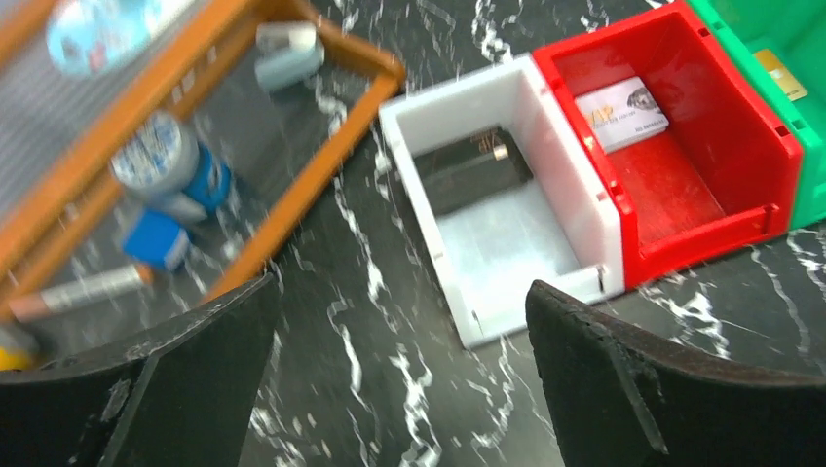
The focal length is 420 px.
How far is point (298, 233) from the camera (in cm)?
37.5
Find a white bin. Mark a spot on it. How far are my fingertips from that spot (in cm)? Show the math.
Where the fingertips would meet: at (398, 287), depth ≈ 14.9 cm
White bin: at (538, 233), depth ≈ 34.7 cm
Forward = object depth - fingertip depth = 34.7 - 14.9 = 19.8 cm
Right of the fingertips ≈ 11.2 cm
Down from the fingertips ≈ -2.2 cm
Straight-line distance = √(forward² + right² + down²) = √(19.8² + 11.2² + (-2.2)²) = 22.9 cm
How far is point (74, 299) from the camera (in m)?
0.356
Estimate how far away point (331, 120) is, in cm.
40.7
